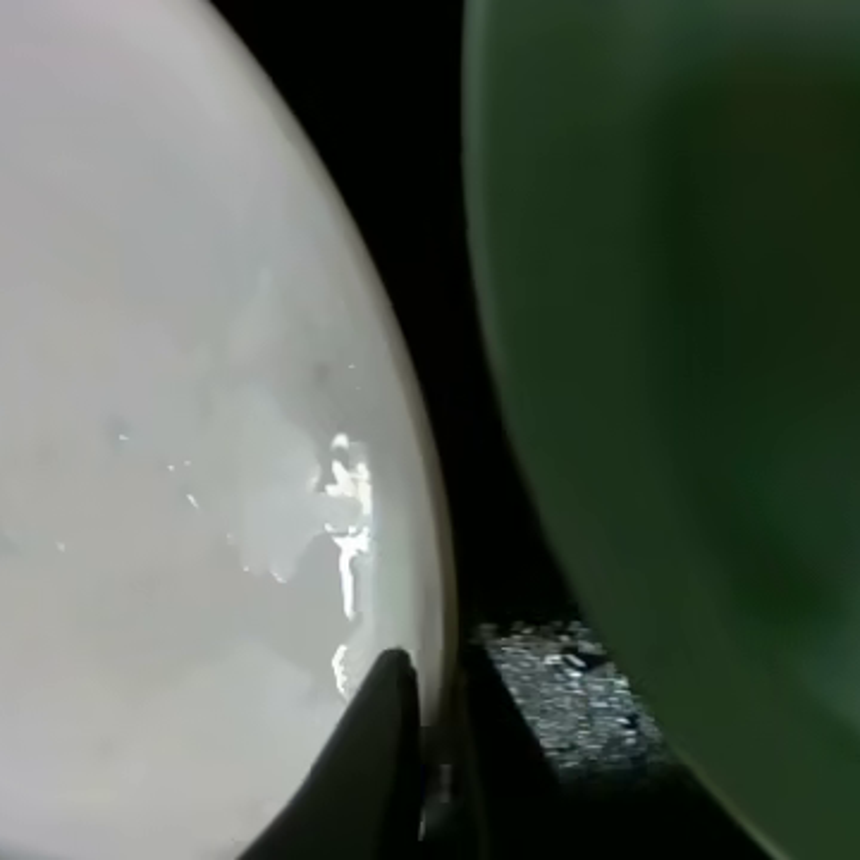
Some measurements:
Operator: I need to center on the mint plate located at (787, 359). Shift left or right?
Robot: Right
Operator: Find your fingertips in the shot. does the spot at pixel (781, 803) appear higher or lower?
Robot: Lower
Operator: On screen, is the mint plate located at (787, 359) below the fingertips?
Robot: No
